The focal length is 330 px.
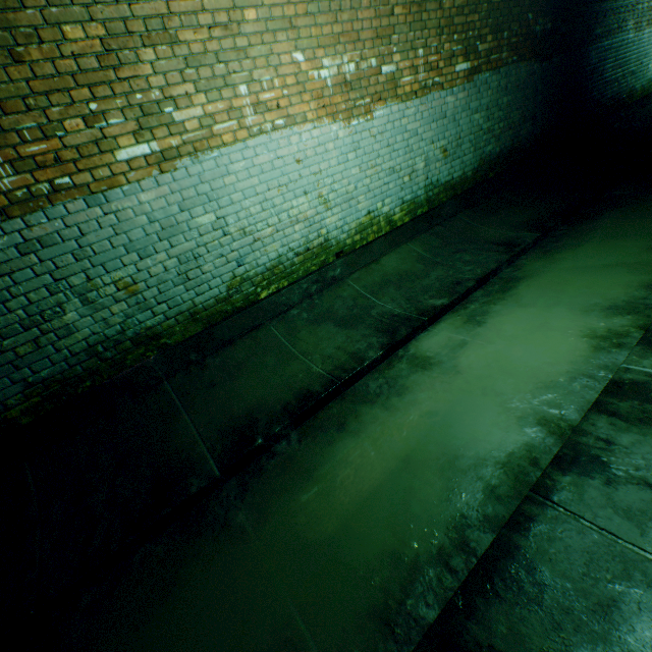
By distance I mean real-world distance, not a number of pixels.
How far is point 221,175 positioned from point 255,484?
2999 millimetres

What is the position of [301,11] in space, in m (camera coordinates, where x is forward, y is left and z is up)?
(3.41, 0.26, 3.29)

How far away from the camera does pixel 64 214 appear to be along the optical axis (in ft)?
9.15

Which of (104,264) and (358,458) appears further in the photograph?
(104,264)

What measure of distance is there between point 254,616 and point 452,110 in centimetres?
649

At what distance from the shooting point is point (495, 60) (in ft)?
17.9

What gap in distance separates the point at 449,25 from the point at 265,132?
11.3 ft

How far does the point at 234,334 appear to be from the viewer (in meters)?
3.79

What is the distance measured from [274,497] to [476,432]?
1.50m

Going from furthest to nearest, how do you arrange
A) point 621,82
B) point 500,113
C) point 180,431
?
point 621,82
point 500,113
point 180,431

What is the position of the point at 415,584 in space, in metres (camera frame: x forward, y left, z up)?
(1.63, -0.45, -1.29)

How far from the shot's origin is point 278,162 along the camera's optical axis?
375 cm

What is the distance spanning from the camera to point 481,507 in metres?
1.84

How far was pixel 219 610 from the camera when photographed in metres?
1.80

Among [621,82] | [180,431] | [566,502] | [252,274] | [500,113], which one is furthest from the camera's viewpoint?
[621,82]

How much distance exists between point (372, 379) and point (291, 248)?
1974 mm

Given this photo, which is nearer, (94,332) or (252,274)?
(94,332)

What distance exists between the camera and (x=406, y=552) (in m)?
1.76

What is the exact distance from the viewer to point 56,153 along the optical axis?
2.66 m

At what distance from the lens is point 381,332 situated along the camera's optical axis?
11.7ft

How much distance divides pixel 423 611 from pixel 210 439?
6.60 ft

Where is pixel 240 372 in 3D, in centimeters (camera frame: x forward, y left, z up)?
(345, 90, -49)

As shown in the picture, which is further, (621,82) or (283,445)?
(621,82)
